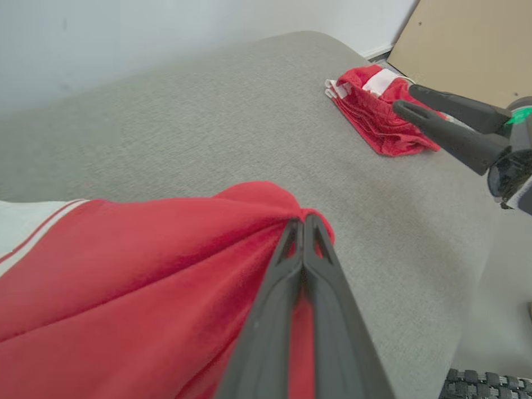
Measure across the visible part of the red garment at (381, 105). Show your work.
True size ≈ 15.0 cm
Edges: (351, 69), (420, 151)
Size in pixels = √((420 − 351)² + (151 − 69)²) = 107 px
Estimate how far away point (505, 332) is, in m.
0.737
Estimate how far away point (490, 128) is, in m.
0.217
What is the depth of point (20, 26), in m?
0.301
